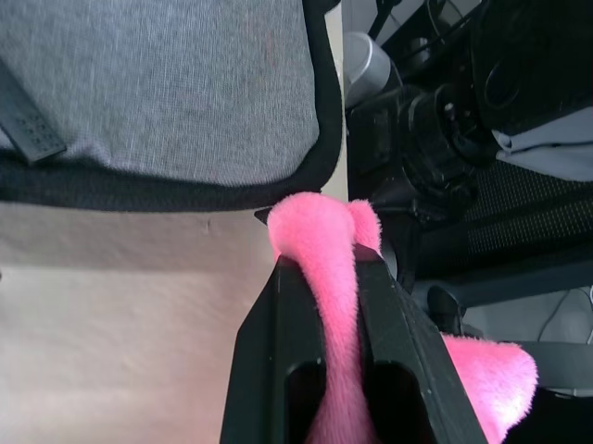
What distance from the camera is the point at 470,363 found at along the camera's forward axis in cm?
7.8

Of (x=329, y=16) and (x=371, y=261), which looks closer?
(x=371, y=261)

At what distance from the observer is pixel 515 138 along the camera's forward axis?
0.189 meters

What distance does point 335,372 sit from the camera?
60 millimetres

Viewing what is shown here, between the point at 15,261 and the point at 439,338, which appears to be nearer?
the point at 439,338

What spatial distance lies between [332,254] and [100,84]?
0.277ft

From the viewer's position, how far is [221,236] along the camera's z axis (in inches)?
4.97

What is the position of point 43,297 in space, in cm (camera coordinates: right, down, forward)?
(-7.2, 2.2, 10.3)

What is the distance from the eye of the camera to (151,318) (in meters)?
0.116

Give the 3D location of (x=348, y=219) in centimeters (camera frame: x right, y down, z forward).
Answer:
(1.2, 0.0, 8.5)

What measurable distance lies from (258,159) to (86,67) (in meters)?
0.057

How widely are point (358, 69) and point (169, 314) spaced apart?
38.1 centimetres

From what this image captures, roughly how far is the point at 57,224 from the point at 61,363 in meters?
0.040

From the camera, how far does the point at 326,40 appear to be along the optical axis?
15.9 centimetres

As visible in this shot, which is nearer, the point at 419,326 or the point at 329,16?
the point at 419,326

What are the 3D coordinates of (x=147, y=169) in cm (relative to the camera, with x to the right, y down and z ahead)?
(-4.6, -1.6, 11.2)

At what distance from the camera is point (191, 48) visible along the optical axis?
0.117 meters

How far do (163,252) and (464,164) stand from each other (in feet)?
0.790

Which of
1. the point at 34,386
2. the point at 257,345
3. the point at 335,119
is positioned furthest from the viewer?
the point at 335,119

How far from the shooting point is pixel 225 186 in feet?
0.401

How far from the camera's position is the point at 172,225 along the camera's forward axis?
0.393 ft

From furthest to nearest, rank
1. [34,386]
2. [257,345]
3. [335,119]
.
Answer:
1. [335,119]
2. [34,386]
3. [257,345]

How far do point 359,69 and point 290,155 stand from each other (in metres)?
0.331
